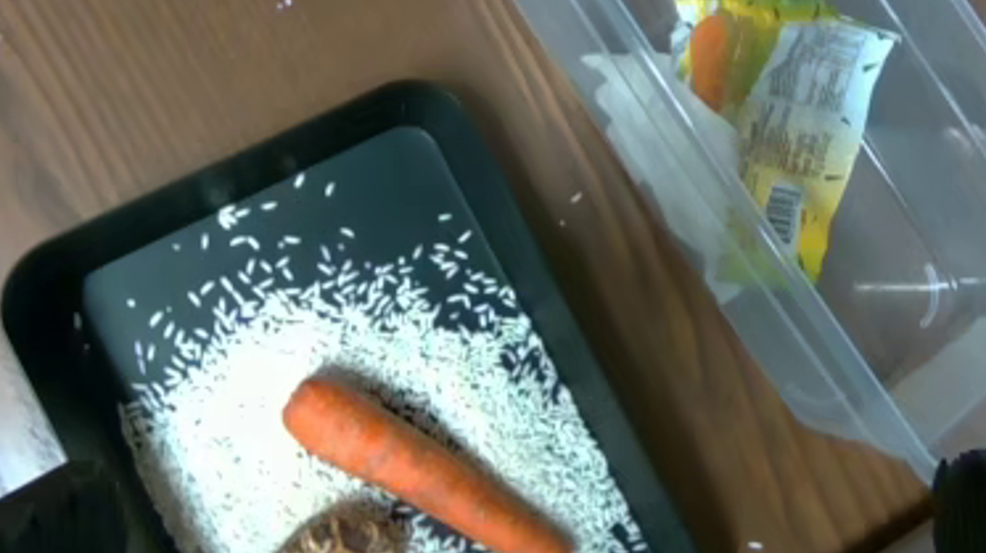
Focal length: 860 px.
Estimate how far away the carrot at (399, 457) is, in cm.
35.8
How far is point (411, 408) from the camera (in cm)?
36.4
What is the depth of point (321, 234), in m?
0.368
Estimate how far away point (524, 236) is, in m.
0.372
